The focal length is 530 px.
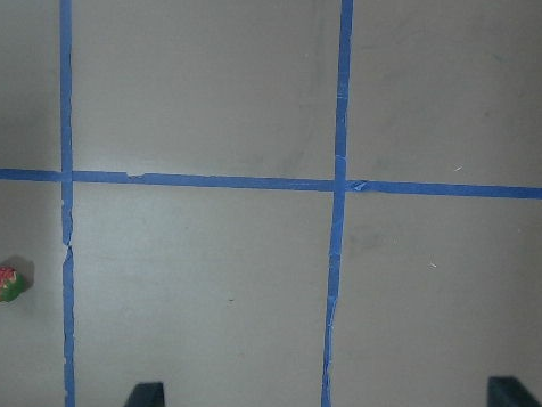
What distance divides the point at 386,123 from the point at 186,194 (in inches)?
7.35

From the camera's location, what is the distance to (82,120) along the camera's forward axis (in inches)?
18.51

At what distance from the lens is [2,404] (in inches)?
19.82

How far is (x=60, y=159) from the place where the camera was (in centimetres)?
47.5

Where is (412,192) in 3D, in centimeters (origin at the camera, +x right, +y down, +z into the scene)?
(12.5, -1.0, 46.2)

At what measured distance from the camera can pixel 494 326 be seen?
0.47 metres

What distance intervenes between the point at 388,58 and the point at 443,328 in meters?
0.24

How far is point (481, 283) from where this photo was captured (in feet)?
1.54

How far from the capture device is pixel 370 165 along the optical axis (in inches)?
18.15

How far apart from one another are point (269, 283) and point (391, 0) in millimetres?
266

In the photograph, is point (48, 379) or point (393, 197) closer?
point (393, 197)

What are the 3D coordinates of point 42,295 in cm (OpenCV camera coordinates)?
(-20.9, 8.5, 49.0)

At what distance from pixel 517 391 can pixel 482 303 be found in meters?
0.36

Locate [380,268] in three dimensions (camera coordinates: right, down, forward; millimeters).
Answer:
(98, 58, 472)

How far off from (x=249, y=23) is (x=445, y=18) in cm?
16.6

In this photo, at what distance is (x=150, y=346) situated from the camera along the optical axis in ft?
1.61

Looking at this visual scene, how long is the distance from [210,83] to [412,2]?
0.608 feet

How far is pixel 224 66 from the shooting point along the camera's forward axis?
45.8 cm

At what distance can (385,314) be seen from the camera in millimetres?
476

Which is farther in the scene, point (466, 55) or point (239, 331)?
point (239, 331)
